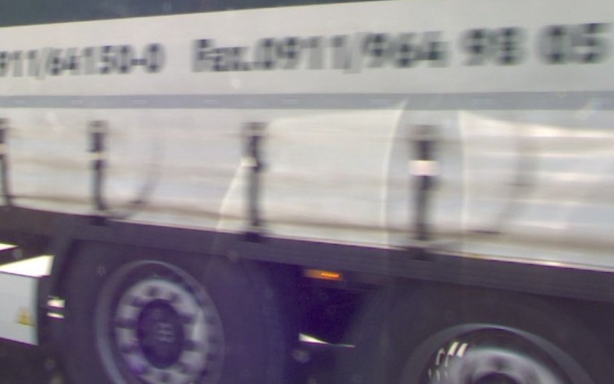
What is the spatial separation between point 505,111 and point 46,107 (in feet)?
5.98

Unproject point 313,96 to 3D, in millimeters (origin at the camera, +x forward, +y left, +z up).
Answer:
(2603, -18, 309)

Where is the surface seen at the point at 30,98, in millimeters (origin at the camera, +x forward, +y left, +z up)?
(3172, 1195, 384)

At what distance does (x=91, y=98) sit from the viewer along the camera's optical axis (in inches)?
118

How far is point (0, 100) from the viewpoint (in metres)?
3.23

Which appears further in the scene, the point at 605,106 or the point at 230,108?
the point at 230,108

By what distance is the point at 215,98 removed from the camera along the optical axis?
274 centimetres

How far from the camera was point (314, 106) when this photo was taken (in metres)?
2.57

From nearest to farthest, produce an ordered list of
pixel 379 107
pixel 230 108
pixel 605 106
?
1. pixel 605 106
2. pixel 379 107
3. pixel 230 108

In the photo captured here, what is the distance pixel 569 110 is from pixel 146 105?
1.46m

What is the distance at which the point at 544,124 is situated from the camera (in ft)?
8.65

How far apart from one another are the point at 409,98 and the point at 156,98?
38.9 inches

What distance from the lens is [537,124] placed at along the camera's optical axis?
2.64 meters

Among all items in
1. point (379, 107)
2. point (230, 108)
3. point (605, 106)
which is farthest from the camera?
point (230, 108)

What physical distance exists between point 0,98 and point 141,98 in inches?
33.3

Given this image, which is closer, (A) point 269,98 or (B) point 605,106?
(B) point 605,106

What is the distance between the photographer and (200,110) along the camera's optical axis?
2791 mm

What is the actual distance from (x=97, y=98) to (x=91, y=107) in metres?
0.04

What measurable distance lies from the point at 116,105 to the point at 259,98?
2.15 ft

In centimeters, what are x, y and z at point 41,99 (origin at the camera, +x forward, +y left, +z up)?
(312, 113, 37)

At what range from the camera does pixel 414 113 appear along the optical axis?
2530mm

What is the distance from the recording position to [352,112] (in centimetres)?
257
